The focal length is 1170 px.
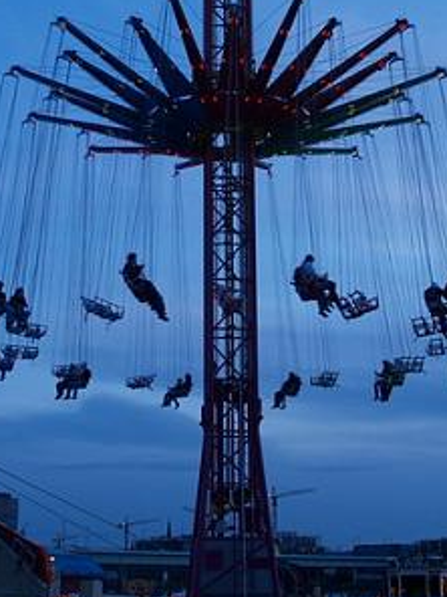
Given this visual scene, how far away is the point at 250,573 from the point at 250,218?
987 centimetres

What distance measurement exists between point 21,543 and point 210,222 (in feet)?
65.1

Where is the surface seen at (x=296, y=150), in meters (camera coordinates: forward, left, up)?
(37.34, -2.36, 4.75)

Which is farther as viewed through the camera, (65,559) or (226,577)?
(65,559)

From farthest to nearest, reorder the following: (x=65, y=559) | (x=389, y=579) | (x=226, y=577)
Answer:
(x=65, y=559) > (x=389, y=579) > (x=226, y=577)

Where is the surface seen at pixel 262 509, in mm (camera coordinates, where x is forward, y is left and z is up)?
(32789, -1068, -5696)

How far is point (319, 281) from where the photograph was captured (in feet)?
113

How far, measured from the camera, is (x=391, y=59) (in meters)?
35.7

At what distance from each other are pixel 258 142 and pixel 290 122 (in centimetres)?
149

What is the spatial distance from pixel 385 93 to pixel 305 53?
313 cm

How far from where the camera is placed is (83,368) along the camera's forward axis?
33.4 metres

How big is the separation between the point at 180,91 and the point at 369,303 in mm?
8388

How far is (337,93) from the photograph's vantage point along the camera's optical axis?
3488 cm

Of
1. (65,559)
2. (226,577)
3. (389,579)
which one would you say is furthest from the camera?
(65,559)

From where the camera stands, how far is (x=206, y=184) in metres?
34.9

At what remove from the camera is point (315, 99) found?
1381 inches

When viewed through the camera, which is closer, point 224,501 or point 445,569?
point 224,501

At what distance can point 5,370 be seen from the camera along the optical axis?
3321 cm

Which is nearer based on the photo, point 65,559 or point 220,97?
point 220,97

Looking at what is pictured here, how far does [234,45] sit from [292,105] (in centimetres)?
262

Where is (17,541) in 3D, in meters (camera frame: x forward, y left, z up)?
(15.76, 2.71, -3.16)

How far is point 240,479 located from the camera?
33.0 metres

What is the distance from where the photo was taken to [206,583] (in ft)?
104
